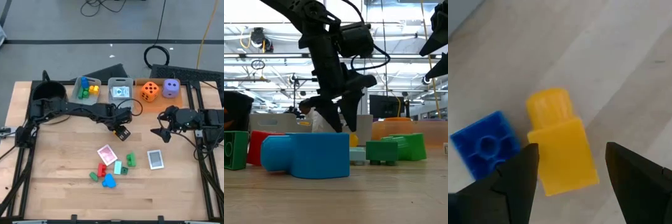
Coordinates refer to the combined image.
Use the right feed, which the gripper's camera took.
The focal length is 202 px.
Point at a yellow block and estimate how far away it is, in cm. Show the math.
Location: (559, 146)
Edges: (542, 90), (573, 189)
Size in the image = sqrt((573 - 542)**2 + (189 - 90)**2) = 104 px
Physical size ~ 5.7 cm
Distance = focal length * physical size / size in the image = 202 * 5.7 / 104 = 11.1 cm
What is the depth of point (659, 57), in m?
0.144
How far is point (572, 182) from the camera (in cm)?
11.0
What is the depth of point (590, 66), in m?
0.138
